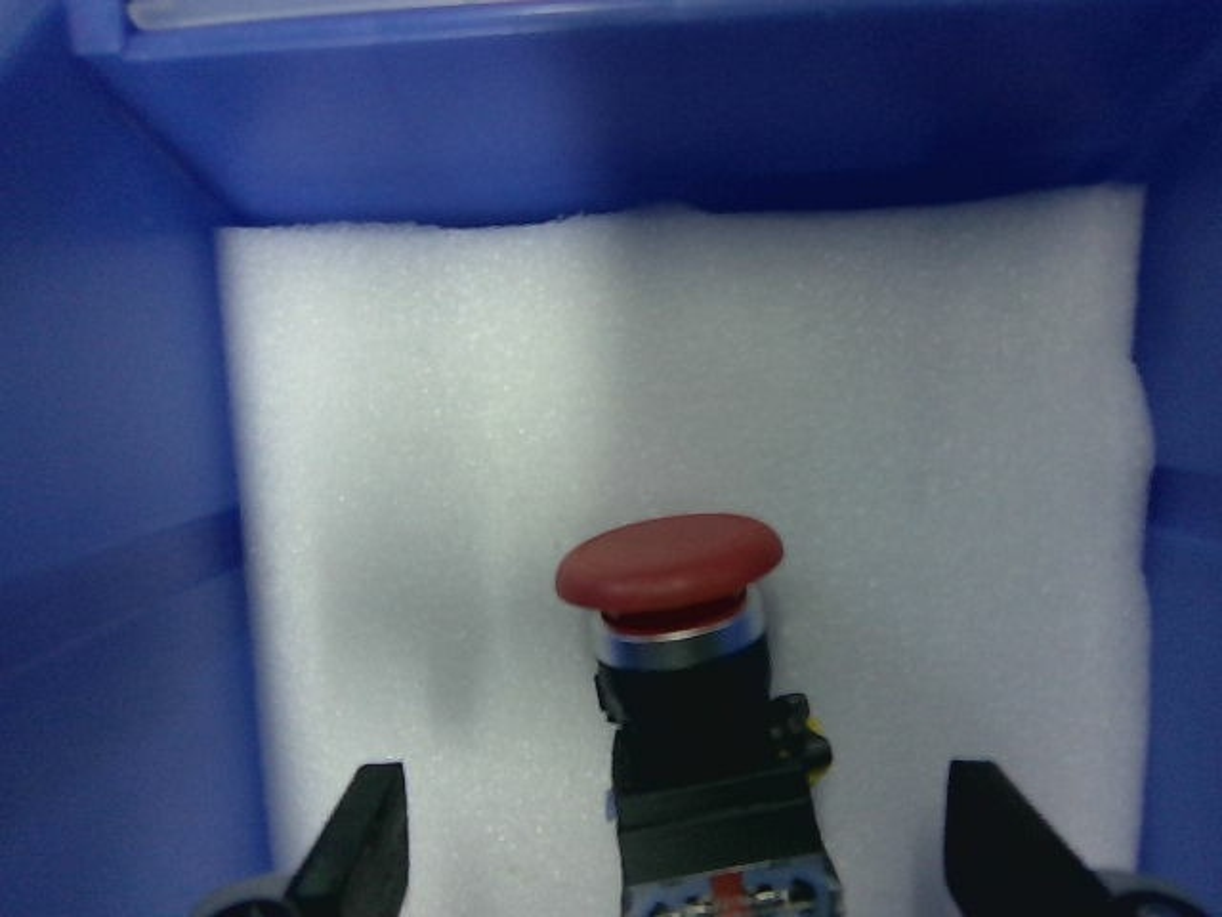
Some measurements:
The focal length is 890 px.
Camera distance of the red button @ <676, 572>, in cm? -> 13.9
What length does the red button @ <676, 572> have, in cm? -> 3.7
